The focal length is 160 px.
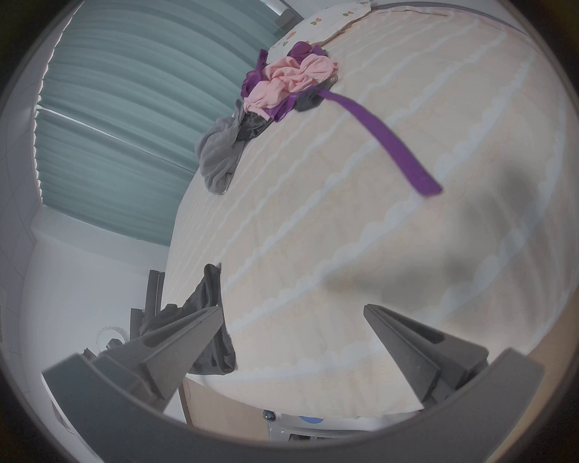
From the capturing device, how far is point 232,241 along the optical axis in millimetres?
290

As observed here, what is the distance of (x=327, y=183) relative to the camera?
168mm

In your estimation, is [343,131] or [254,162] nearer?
[343,131]

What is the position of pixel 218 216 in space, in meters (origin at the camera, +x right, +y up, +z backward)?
(-0.182, 0.038, -0.384)

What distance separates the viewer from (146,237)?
1998 millimetres

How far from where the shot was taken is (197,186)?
83.1 cm

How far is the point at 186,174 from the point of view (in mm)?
1506

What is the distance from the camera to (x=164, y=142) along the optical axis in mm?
1157

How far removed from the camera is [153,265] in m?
1.99

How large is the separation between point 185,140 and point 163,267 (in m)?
1.99

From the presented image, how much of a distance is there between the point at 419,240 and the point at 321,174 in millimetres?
126

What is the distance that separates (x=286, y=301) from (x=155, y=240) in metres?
2.96

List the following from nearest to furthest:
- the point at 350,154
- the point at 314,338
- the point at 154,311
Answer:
the point at 314,338, the point at 350,154, the point at 154,311

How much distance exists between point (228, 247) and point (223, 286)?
0.08 metres

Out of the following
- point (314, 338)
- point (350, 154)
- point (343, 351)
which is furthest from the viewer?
point (350, 154)

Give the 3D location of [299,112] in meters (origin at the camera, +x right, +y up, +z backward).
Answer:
(0.021, 0.234, -0.263)

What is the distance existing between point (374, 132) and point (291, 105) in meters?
0.23

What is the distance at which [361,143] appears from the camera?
149mm

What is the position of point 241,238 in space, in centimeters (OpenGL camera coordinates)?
(-8.4, -1.2, -26.9)

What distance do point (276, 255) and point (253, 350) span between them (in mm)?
133

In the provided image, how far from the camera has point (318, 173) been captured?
182mm

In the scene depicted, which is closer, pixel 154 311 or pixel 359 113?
pixel 359 113

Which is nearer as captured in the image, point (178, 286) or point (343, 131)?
point (343, 131)
